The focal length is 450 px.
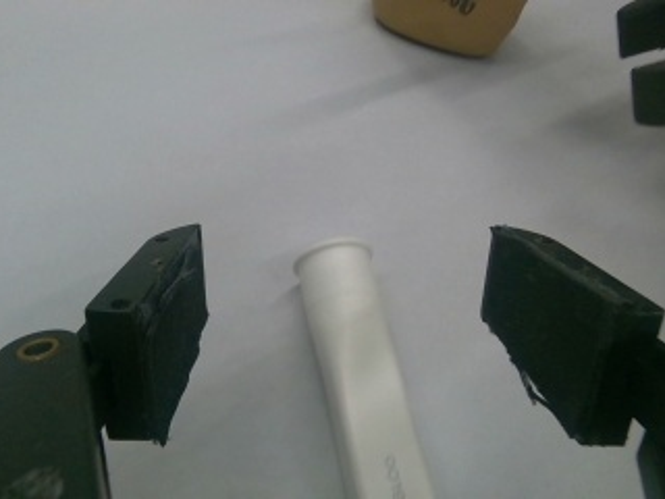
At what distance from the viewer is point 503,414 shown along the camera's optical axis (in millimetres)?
147

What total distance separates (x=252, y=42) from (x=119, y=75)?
7.0 centimetres

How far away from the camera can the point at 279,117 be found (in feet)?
0.673

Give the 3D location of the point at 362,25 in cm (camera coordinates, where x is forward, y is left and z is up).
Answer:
(25.8, -1.7, 12.7)

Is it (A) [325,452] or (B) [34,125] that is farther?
(B) [34,125]

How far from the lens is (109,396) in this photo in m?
0.068

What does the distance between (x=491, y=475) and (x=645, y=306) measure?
0.286ft

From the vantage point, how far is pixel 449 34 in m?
0.240

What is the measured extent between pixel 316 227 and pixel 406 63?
4.87 inches

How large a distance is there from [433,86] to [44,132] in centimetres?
18.4

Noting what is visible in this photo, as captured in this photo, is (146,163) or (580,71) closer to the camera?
(146,163)

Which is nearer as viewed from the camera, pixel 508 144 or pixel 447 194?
pixel 447 194

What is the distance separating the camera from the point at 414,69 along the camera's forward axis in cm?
24.3

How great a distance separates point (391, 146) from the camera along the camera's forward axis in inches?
8.15

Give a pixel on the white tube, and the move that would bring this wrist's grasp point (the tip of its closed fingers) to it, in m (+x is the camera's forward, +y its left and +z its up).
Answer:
(358,360), offset (0.013, -0.005, -0.029)

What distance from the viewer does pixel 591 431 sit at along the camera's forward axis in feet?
0.251

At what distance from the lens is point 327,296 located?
135 millimetres

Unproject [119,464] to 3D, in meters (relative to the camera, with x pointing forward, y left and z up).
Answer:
(0.119, 0.058, -0.059)
